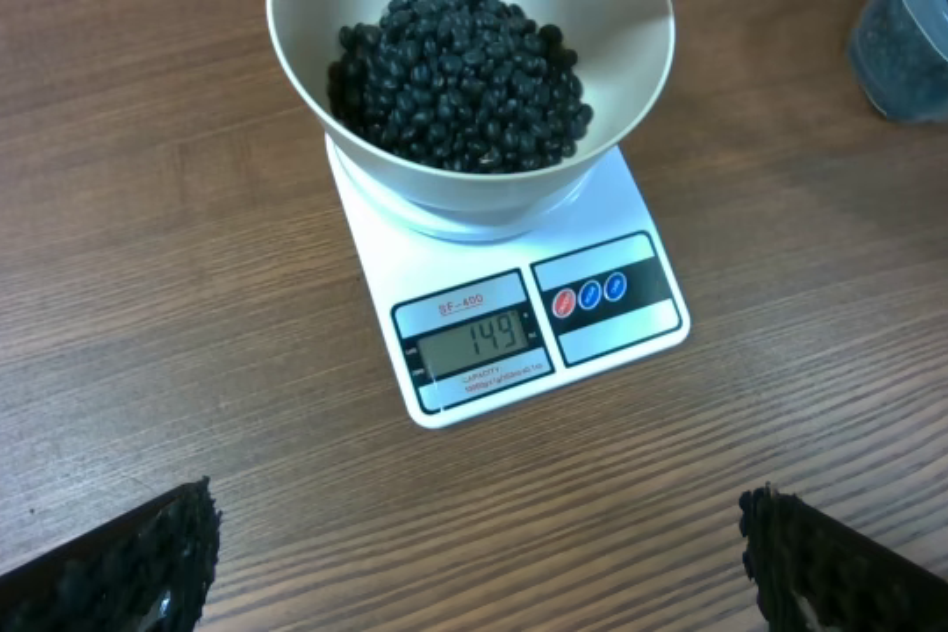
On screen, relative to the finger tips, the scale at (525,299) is higher.
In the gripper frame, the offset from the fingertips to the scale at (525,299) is 0.6 inches right, 1.8 inches down and 7.5 inches forward.
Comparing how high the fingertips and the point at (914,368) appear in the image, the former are lower.
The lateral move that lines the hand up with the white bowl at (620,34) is 2.4 inches right.
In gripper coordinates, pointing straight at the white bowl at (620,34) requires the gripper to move up.
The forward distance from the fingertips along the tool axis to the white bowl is 9.3 inches.
